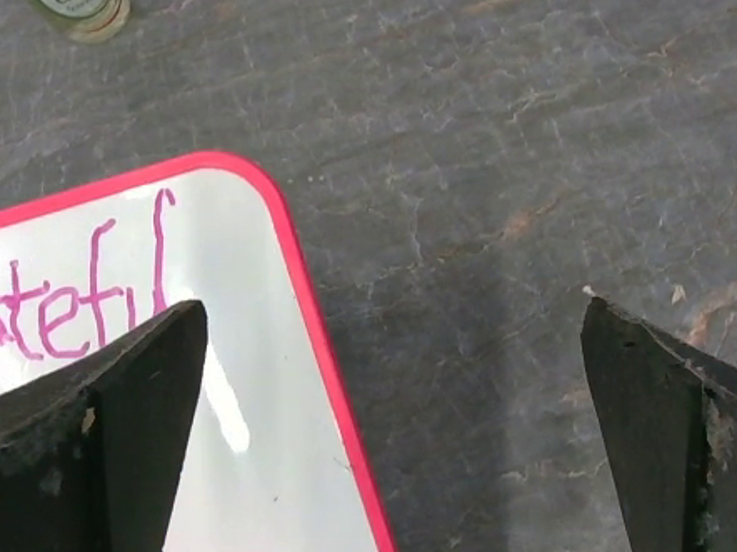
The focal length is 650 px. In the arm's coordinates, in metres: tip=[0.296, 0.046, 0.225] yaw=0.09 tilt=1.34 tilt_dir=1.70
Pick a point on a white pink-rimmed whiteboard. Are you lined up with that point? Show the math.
White pink-rimmed whiteboard: pixel (279, 542)
Spot straight below the gripper: (462, 451)
Gap right in the image ≈ -0.060 m
Gap up in the image ≈ -0.045 m
Image right, in the arm's axes = (cos(yaw), sin(yaw)) = (cos(0.09), sin(0.09)) = (0.996, 0.090)
Image up, in the arm's axes = (-sin(yaw), cos(yaw)) = (-0.090, 0.996)
Move = gap right × image right + gap up × image up = -0.060 × (0.996, 0.090) + (-0.045) × (-0.090, 0.996) = (-0.056, -0.050) m
Goal = tip + move = (0.296, 0.046) + (-0.056, -0.050) = (0.240, -0.004) m
Distance to move = √((-0.056)² + (-0.050)²) = 0.075 m
Lined up (within 0.02 m)? 0.075 ≥ 0.02, so no
